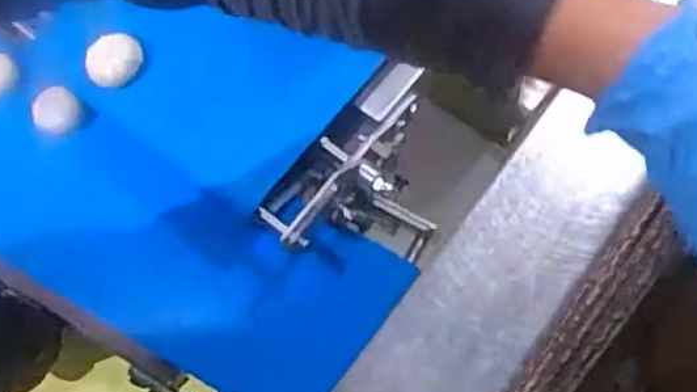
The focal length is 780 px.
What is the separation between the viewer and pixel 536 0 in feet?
0.846

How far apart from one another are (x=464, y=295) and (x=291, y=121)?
0.990 ft

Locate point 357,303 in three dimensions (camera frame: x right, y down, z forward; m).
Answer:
(0.009, 0.105, 0.760)

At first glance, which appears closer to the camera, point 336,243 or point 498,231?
point 498,231

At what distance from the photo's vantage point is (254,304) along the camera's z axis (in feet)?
2.543

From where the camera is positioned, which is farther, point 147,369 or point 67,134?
point 67,134

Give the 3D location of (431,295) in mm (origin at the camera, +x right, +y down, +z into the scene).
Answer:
(64, 77, 599)

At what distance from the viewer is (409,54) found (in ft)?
1.036

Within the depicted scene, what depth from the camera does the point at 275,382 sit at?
738 millimetres

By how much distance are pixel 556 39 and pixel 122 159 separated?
0.666m

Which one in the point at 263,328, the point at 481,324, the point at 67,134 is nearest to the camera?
the point at 481,324

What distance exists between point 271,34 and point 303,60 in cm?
4.4

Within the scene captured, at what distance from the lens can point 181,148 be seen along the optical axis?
0.836 meters

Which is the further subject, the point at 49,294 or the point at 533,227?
the point at 49,294

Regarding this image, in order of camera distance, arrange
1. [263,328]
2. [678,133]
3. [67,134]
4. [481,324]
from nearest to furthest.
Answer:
[678,133], [481,324], [263,328], [67,134]

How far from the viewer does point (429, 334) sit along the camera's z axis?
59.1 cm

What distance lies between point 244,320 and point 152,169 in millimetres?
195

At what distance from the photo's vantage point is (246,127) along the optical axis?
82.4cm

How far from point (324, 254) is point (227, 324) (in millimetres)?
116

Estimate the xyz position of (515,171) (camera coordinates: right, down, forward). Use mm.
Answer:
(137, -20, 630)

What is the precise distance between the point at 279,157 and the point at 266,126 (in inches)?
1.62

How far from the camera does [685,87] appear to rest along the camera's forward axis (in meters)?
0.244

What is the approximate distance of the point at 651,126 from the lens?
0.252 metres
